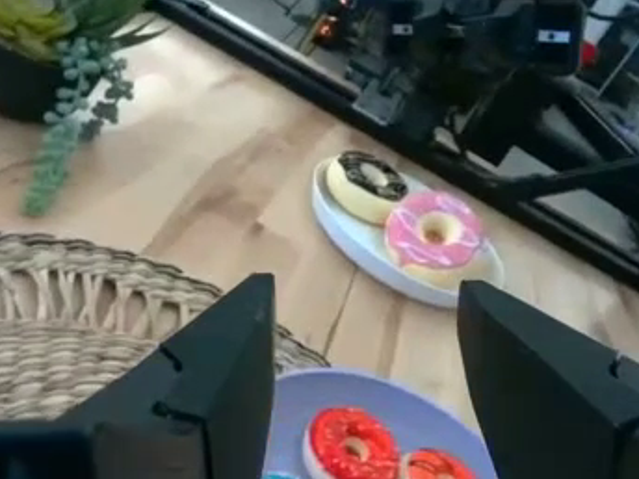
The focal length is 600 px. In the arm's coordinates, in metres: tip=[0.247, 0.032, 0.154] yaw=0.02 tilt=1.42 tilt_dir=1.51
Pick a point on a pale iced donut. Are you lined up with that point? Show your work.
Pale iced donut: at (366, 186)
Going straight down, the gripper lands: below the picture
Gap right in the picture ≈ 0.093 m
Gap up in the picture ≈ 0.345 m
Picture right, in the arm's axes = (cos(yaw), sin(yaw)) = (cos(0.02), sin(0.02)) = (1.000, 0.020)
Picture up, in the arm's axes = (-sin(yaw), cos(yaw)) = (-0.020, 1.000)
Move = gap right × picture right + gap up × picture up = 0.093 × (1.000, 0.020) + 0.345 × (-0.020, 1.000) = (0.086, 0.347) m
New position = tip + move = (0.247, 0.032) + (0.086, 0.347) = (0.333, 0.379) m
Distance to move = √(0.086² + 0.347²) = 0.357 m
Lined up (within 0.02 m)? 0.357 ≥ 0.02, so no
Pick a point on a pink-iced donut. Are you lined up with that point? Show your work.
Pink-iced donut: at (433, 223)
Going straight down, the gripper lands: below the picture
Gap right in the picture ≈ 0.156 m
Gap up in the picture ≈ 0.334 m
Picture right, in the arm's axes = (cos(yaw), sin(yaw)) = (cos(0.02), sin(0.02)) = (1.000, 0.020)
Picture up, in the arm's axes = (-sin(yaw), cos(yaw)) = (-0.020, 1.000)
Move = gap right × picture right + gap up × picture up = 0.156 × (1.000, 0.020) + 0.334 × (-0.020, 1.000) = (0.149, 0.337) m
New position = tip + move = (0.247, 0.032) + (0.149, 0.337) = (0.396, 0.369) m
Distance to move = √(0.149² + 0.337²) = 0.368 m
Lined up (within 0.02 m)? 0.368 ≥ 0.02, so no
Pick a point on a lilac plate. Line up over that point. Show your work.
Lilac plate: at (312, 388)
Going straight down, the gripper lands: below the picture
Gap right in the picture ≈ 0.053 m
Gap up in the picture ≈ 0.121 m
Picture right, in the arm's axes = (cos(yaw), sin(yaw)) = (cos(0.02), sin(0.02)) = (1.000, 0.020)
Picture up, in the arm's axes = (-sin(yaw), cos(yaw)) = (-0.020, 1.000)
Move = gap right × picture right + gap up × picture up = 0.053 × (1.000, 0.020) + 0.121 × (-0.020, 1.000) = (0.051, 0.122) m
New position = tip + move = (0.247, 0.032) + (0.051, 0.122) = (0.298, 0.154) m
Distance to move = √(0.051² + 0.122²) = 0.132 m
Lined up to begin with (within 0.02 m)? 0.132 ≥ 0.02, so no
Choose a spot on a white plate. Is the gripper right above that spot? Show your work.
White plate: at (355, 236)
Going straight down, the gripper lands: below the picture
Gap right in the picture ≈ 0.091 m
Gap up in the picture ≈ 0.297 m
Picture right, in the arm's axes = (cos(yaw), sin(yaw)) = (cos(0.02), sin(0.02)) = (1.000, 0.020)
Picture up, in the arm's axes = (-sin(yaw), cos(yaw)) = (-0.020, 1.000)
Move = gap right × picture right + gap up × picture up = 0.091 × (1.000, 0.020) + 0.297 × (-0.020, 1.000) = (0.085, 0.299) m
New position = tip + move = (0.247, 0.032) + (0.085, 0.299) = (0.332, 0.331) m
Distance to move = √(0.085² + 0.299²) = 0.311 m
Lined up (within 0.02 m)? 0.311 ≥ 0.02, so no
